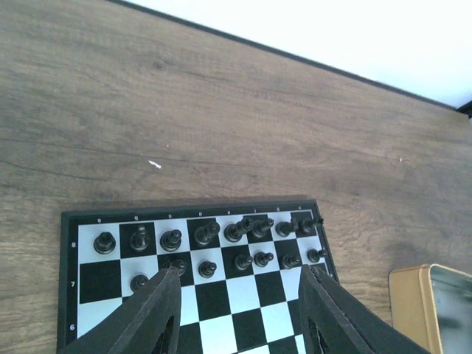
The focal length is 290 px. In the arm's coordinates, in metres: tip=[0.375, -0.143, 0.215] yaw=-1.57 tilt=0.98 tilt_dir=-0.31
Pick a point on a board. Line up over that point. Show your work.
Board: at (237, 311)
Going straight down, the gripper lands at: (149, 313)
Error right in the picture ≈ 0.078 m
Error up in the picture ≈ 0.002 m
Picture right, in the arm's axes = (cos(yaw), sin(yaw)) = (cos(-1.57), sin(-1.57)) = (0.001, -1.000)
Picture up, in the arm's axes = (-sin(yaw), cos(yaw)) = (1.000, 0.001)
Move = error right · picture right + error up · picture up = 0.078 · (0.001, -1.000) + 0.002 · (1.000, 0.001) = (0.002, -0.078) m
Goal = tip + move = (0.375, -0.143) + (0.002, -0.078) = (0.377, -0.221) m
Length of the move = √(0.002² + (-0.078)²) = 0.078 m
Lined up already (within 0.02 m)? 0.078 ≥ 0.02, so no
